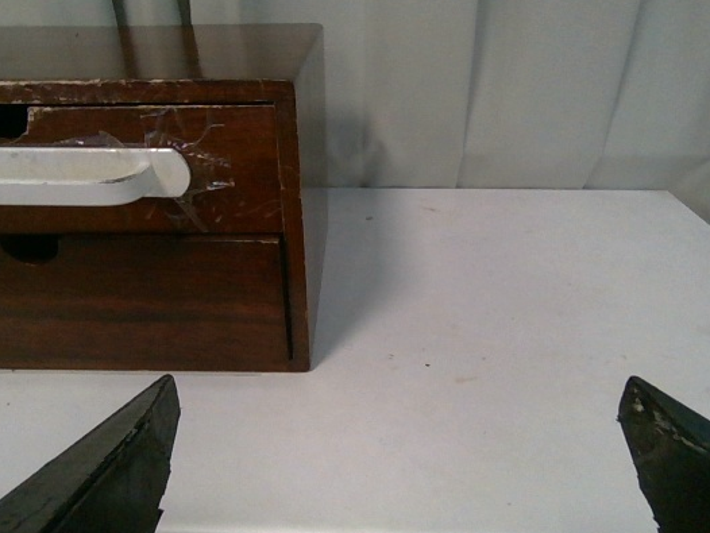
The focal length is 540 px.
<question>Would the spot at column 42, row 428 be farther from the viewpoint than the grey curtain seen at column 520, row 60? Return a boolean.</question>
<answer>False</answer>
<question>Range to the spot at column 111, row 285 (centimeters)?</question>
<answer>35.4</answer>
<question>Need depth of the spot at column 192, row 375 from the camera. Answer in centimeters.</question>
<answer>39.5</answer>
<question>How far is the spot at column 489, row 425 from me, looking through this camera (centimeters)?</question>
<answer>35.9</answer>
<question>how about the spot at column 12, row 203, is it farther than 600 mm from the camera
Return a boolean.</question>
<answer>False</answer>
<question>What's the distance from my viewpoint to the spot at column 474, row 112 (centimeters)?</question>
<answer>62.5</answer>
